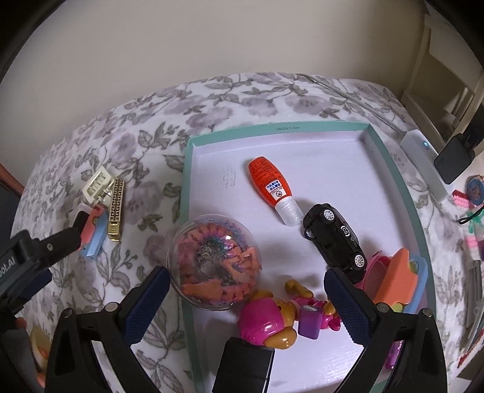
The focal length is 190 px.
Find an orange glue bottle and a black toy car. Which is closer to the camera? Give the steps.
Orange glue bottle: at (269, 182), depth ~ 17.0 cm
Black toy car: at (331, 235), depth ~ 13.4 cm
Compare the depths: 13.4 < 17.0
Closer to the camera: black toy car
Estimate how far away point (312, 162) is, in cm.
19.8
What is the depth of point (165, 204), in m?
0.199
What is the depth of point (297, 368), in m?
0.117
